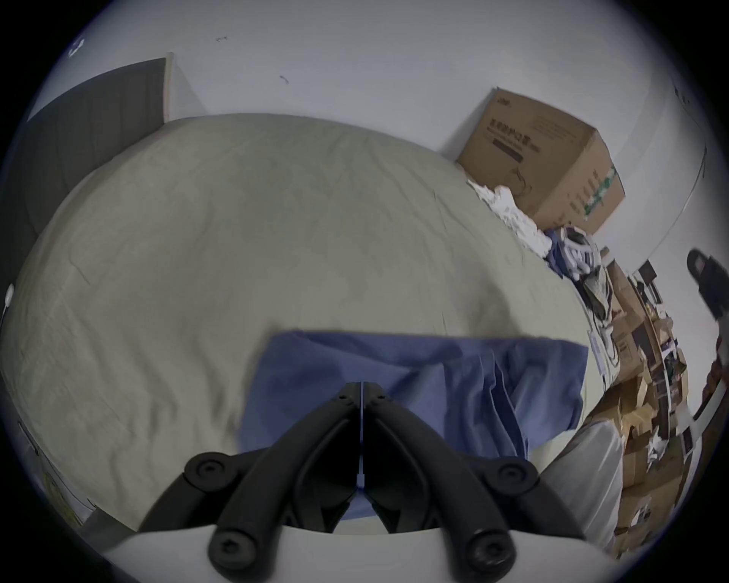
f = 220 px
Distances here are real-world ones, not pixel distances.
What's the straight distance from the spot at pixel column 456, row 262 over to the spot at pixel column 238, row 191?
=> I'd say 14.5in.
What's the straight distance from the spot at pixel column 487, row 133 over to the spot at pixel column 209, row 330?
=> I'd say 47.2in.
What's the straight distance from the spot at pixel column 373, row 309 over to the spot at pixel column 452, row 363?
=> I'd say 4.0in.
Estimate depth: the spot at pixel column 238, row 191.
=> Close to 11.0in.
